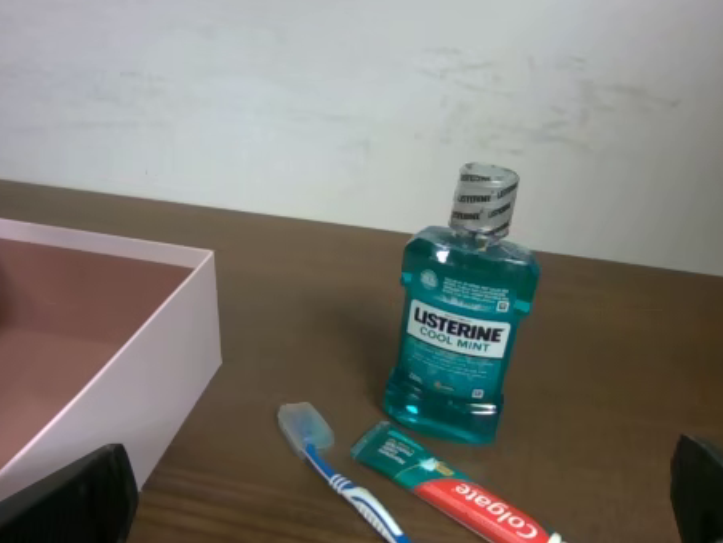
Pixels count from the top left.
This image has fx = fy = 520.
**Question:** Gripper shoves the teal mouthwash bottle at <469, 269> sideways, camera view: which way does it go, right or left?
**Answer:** right

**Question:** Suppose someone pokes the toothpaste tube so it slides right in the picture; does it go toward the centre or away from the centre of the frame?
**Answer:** away from the centre

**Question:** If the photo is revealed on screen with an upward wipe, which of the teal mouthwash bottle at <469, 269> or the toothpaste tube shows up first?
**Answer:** the toothpaste tube

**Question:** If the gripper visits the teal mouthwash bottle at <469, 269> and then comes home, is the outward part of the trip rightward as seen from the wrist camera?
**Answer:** yes

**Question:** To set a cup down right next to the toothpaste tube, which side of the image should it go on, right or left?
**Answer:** right

